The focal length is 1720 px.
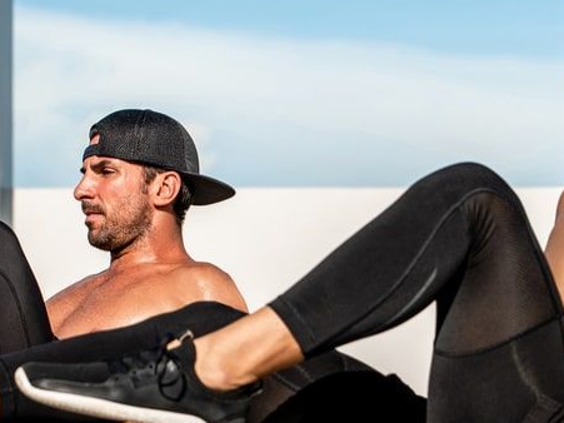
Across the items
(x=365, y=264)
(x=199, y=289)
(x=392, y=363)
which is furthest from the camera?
(x=392, y=363)

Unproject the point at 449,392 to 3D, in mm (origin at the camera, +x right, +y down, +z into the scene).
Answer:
(312, 336, 3198)

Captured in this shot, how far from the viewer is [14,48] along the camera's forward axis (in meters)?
10.2

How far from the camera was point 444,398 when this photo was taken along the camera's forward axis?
3213mm

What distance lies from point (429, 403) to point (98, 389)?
661 millimetres

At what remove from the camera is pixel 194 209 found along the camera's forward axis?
905 cm

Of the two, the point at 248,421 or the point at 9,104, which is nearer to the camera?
the point at 248,421

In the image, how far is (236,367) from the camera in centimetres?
300

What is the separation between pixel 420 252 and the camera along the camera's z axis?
3026mm

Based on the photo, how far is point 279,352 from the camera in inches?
117

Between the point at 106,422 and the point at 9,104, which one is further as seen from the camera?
the point at 9,104

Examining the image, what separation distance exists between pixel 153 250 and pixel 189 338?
2070mm

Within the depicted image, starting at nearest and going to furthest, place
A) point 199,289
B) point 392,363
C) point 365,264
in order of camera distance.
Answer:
point 365,264
point 199,289
point 392,363

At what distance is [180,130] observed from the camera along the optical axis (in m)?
5.04

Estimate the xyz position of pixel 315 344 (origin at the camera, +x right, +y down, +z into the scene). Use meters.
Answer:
(0.06, 0.23, 2.96)

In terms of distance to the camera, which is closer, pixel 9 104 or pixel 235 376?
pixel 235 376

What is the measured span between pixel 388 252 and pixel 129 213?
2123 mm

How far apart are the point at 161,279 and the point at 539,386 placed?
1971mm

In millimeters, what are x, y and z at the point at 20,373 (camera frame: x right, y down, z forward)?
(-455, 282, 2986)

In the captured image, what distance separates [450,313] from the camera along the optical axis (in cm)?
319

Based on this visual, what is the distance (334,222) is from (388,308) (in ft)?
20.4

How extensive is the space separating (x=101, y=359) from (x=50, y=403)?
0.53 feet

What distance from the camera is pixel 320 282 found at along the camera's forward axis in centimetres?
299
